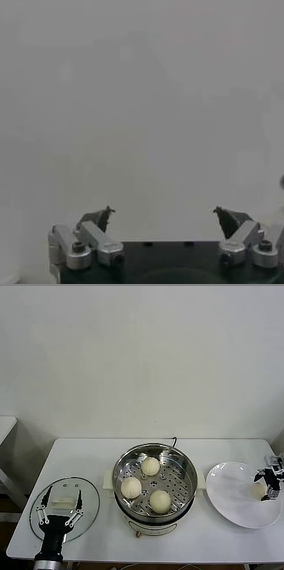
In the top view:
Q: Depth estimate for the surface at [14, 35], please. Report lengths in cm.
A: 67.3
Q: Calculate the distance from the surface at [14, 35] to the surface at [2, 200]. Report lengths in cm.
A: 39.0
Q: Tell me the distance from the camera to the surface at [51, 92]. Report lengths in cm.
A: 66.9
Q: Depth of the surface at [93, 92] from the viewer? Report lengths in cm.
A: 66.4
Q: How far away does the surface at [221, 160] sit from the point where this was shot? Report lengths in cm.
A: 64.8
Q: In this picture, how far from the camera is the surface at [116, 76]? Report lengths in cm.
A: 66.1
